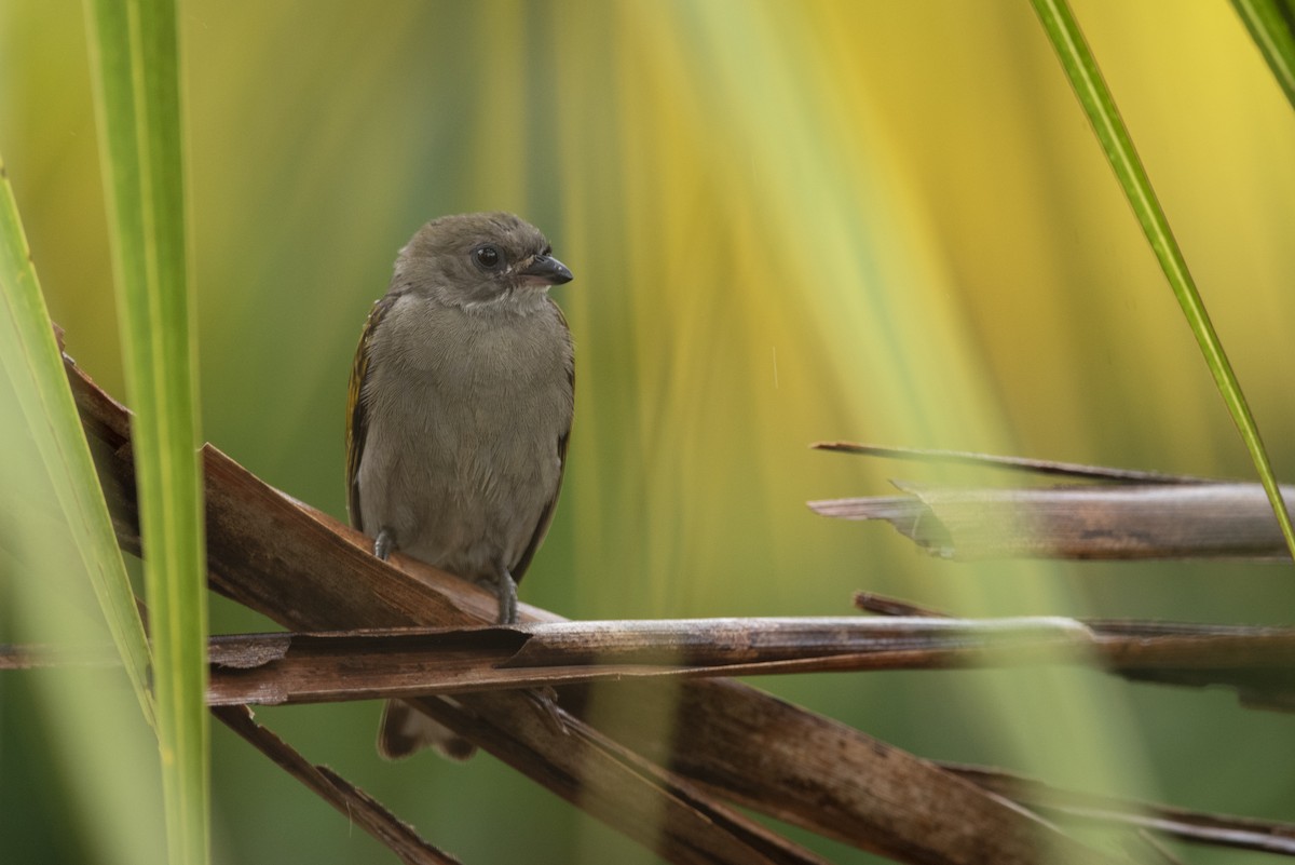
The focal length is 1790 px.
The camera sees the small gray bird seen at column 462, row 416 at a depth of 374 millimeters.
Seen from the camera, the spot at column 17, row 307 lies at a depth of 196 millimeters.
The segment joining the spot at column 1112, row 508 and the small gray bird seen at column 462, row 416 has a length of 150 millimeters.
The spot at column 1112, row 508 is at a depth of 271 millimeters.
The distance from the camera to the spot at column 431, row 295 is 380 millimeters.
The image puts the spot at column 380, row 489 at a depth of 381 millimeters.
